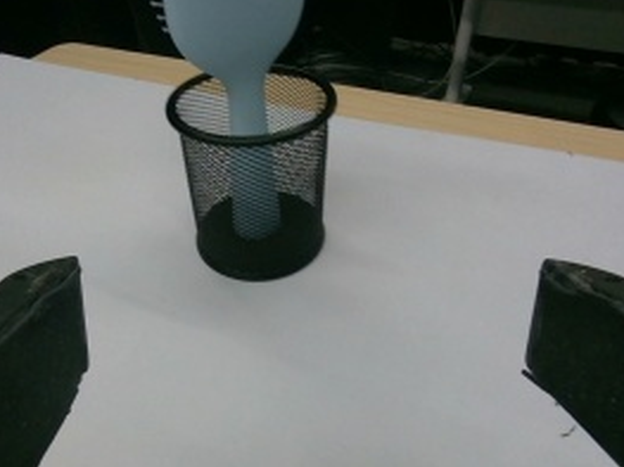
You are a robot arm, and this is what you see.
Query: Looking at this photo, what's the depth of the spot at pixel column 347, row 190? Roughly is fine.
Result: 37 cm
Query: Find the depth of the spot at pixel column 65, row 129. Roughly is fine.
Result: 44 cm
Query: What's the depth of the spot at pixel column 328, row 86 in this frame? Roughly is fine.
Result: 28 cm
Query: Judging from the image, how far is the spot at pixel column 205, row 347 from the spot at pixel column 328, row 86? Roughly is fine.
Result: 15 cm
Query: which is nearer, the spot at pixel column 69, row 60 or the spot at pixel column 205, row 347
Result: the spot at pixel column 205, row 347
Query: How far into the scene is the spot at pixel column 164, row 340, counting from the camera? Roughly is fine.
Result: 27 cm
